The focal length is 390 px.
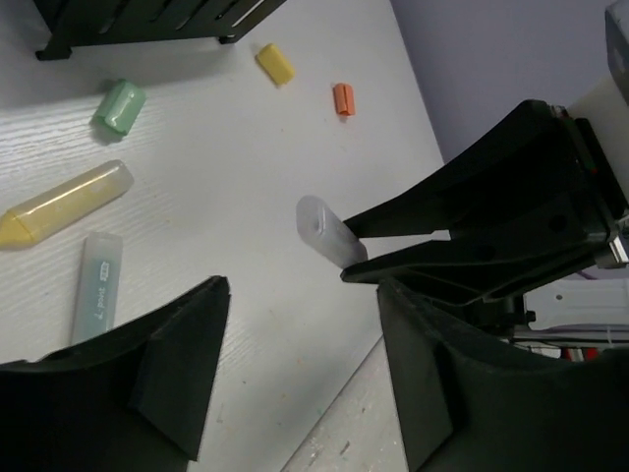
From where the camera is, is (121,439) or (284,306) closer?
(121,439)

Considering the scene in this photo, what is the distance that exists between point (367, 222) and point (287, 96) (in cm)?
27.2

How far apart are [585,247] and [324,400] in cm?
31.7

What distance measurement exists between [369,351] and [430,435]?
0.41 m

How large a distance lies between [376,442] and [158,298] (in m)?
0.32

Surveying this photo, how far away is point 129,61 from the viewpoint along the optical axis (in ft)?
1.00

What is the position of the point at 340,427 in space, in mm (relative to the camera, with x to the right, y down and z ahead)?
(25, 203, 419)

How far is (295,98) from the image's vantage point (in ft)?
1.46

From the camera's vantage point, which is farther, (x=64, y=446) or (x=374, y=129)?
(x=374, y=129)

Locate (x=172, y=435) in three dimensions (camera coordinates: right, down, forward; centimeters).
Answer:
(-3.6, 4.9, 9.6)

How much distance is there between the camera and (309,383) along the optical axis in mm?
396

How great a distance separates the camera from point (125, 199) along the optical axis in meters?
0.29

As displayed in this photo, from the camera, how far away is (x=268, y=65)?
41.0cm

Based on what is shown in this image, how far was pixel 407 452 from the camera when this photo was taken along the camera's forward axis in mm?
108

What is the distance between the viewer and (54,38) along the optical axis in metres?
0.24

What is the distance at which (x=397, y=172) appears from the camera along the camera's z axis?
597 millimetres

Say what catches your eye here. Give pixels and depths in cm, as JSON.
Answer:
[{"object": "yellow highlighter", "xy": [64, 202], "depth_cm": 24.6}]
